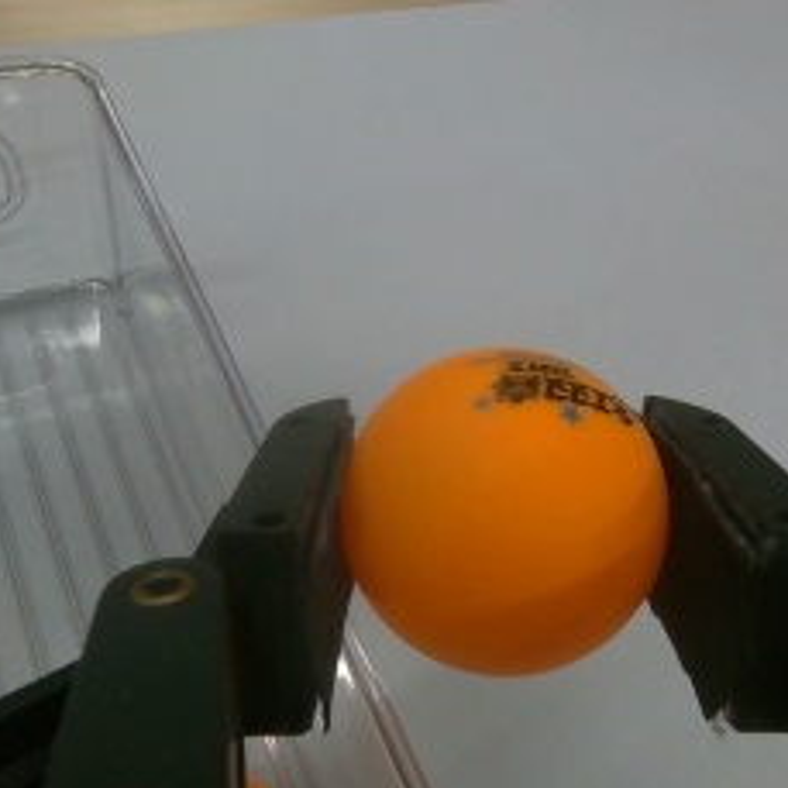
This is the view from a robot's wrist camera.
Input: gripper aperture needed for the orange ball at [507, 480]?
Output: ~3.4 cm.
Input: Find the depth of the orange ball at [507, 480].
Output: ~6.8 cm.
